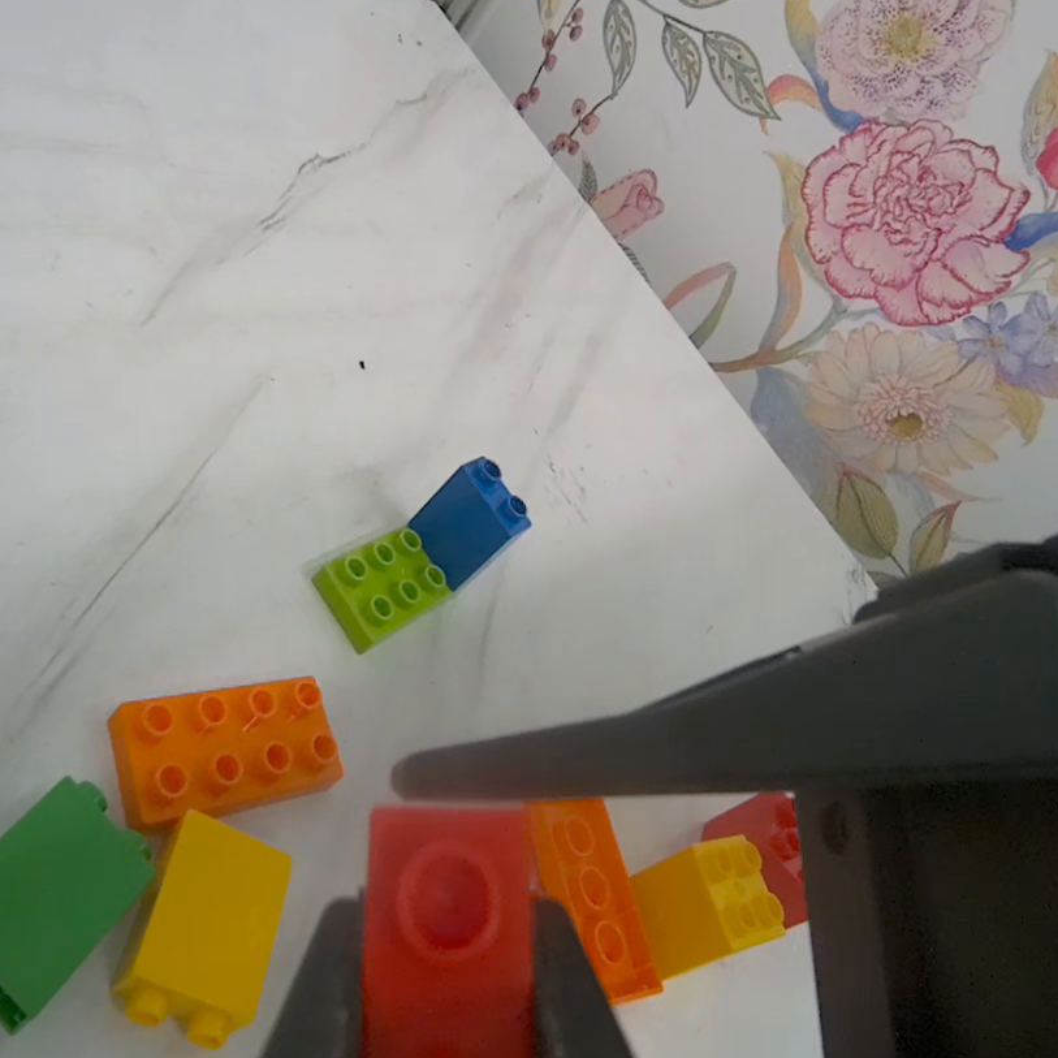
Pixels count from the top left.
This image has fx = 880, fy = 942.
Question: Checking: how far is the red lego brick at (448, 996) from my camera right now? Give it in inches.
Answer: 3.0

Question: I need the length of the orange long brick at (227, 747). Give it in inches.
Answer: 2.5

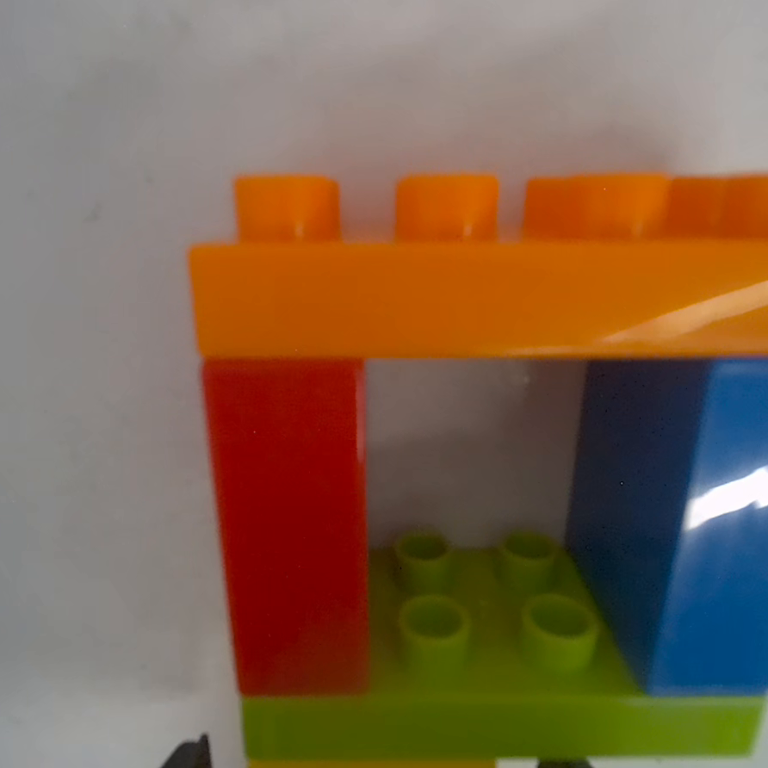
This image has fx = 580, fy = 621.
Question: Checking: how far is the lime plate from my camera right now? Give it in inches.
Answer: 2.7

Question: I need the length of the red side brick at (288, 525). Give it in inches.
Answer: 1.4

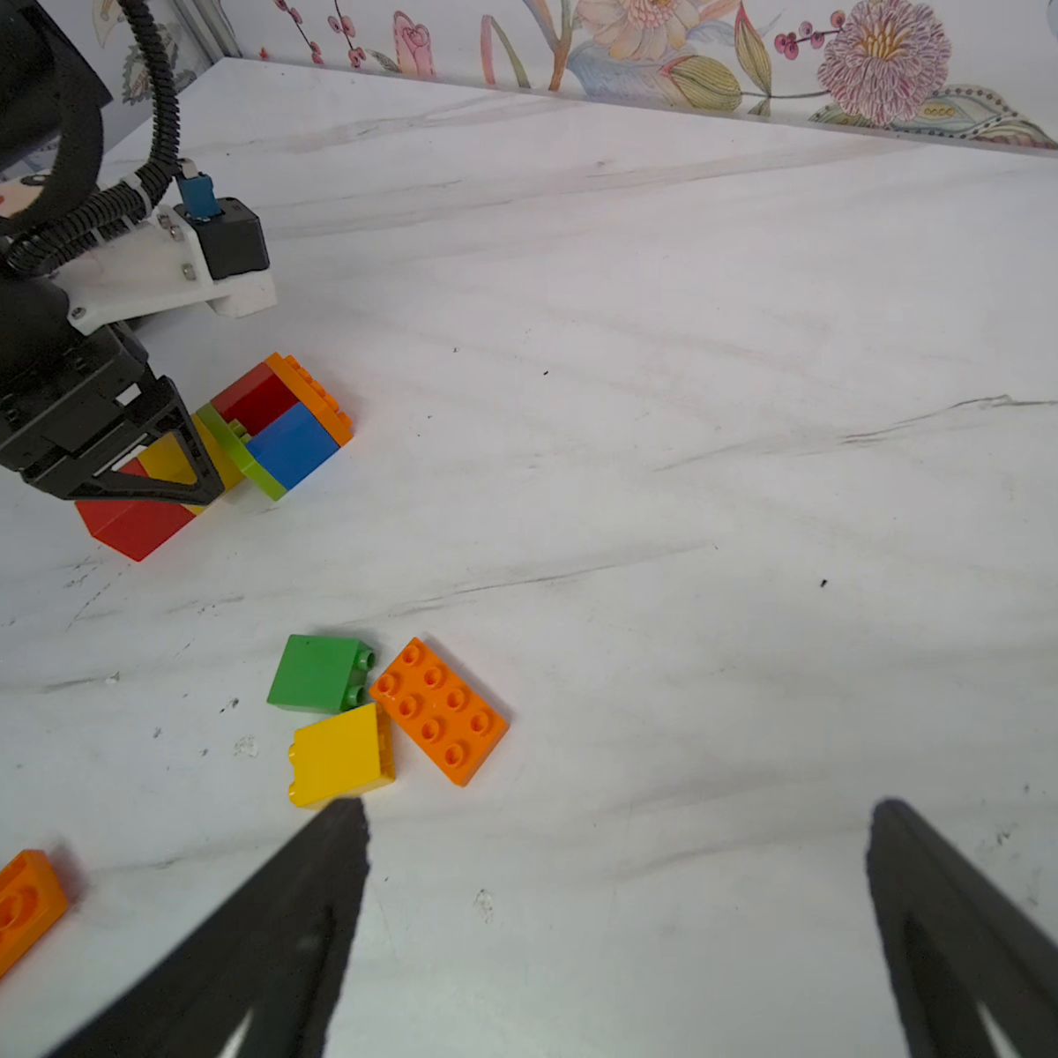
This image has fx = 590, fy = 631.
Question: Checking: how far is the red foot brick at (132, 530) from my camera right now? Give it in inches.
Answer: 13.1

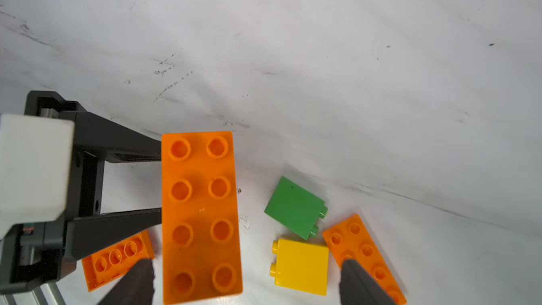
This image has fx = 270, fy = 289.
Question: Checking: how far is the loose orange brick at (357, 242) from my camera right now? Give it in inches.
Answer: 8.1

